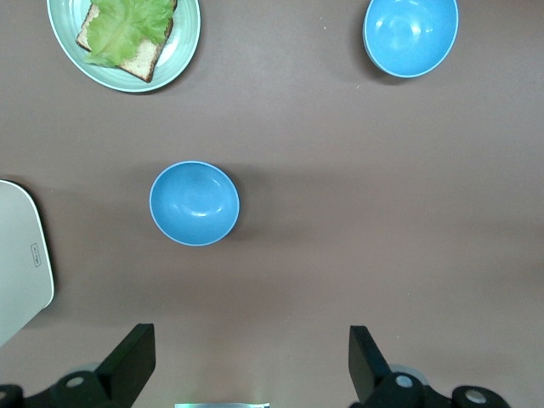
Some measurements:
Between the spot at pixel (182, 99) and the spot at pixel (404, 237), the object deeper in the scene is the spot at pixel (404, 237).
Taking depth into account, the spot at pixel (110, 368) and the spot at pixel (94, 178) are 48 cm apart.
From the look of it, the spot at pixel (196, 68) is 49 cm from the camera.
The distance between the camera and the spot at pixel (94, 178) comes out to 52 cm.
Weighing the spot at pixel (342, 313) against the spot at pixel (123, 196) for camera distance, the nearer is the spot at pixel (123, 196).
The depth at the spot at pixel (110, 368) is 11 cm.
